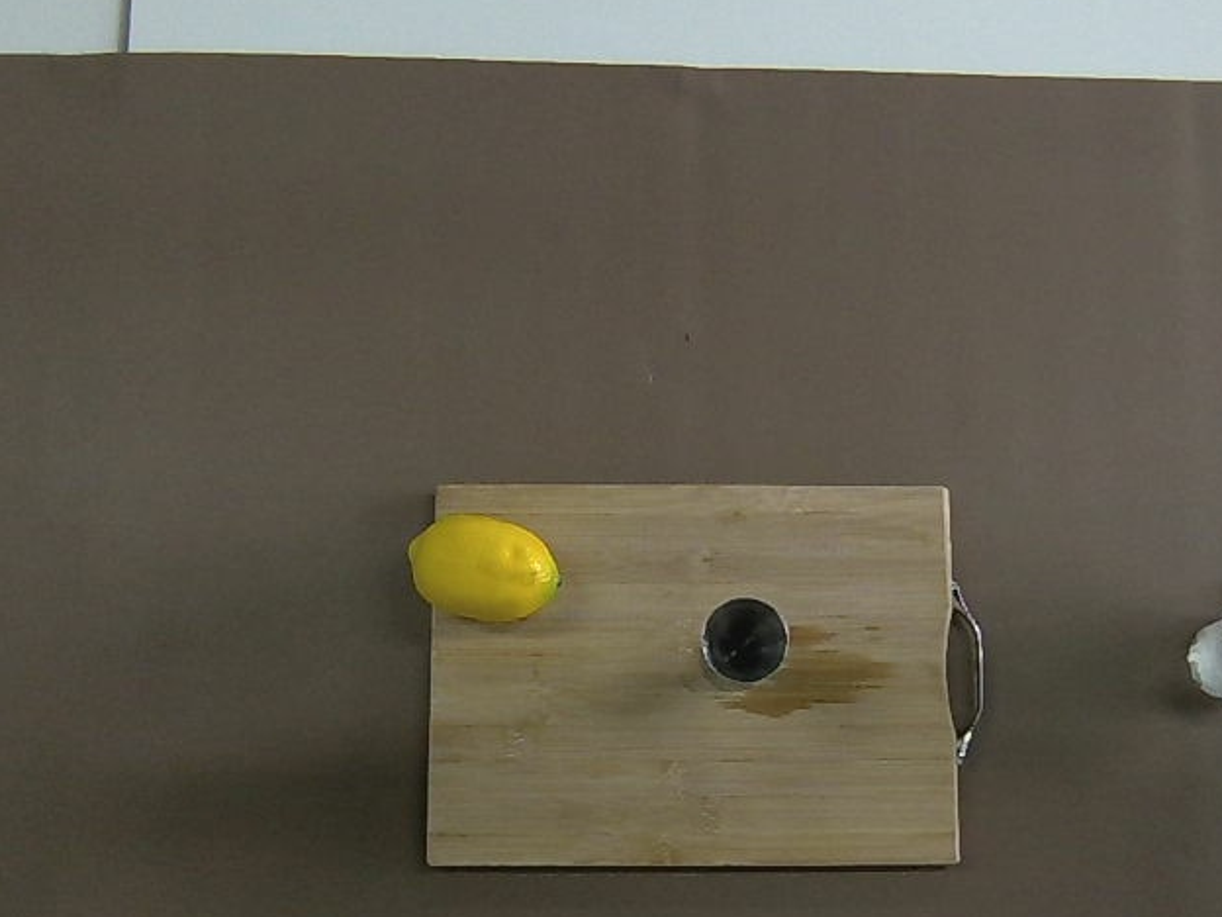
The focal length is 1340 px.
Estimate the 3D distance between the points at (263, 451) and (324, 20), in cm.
30.9
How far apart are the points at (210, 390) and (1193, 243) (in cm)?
67.6
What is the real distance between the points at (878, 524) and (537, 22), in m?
0.425
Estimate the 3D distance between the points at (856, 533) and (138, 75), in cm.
58.5
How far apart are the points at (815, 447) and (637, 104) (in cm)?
27.1
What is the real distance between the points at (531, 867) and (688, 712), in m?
0.140
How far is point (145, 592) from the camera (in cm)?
87.6
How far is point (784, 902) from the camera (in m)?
0.854
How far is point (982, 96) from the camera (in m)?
0.930
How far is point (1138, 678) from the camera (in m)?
0.881
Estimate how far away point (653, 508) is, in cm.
87.2
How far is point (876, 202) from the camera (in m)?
0.924
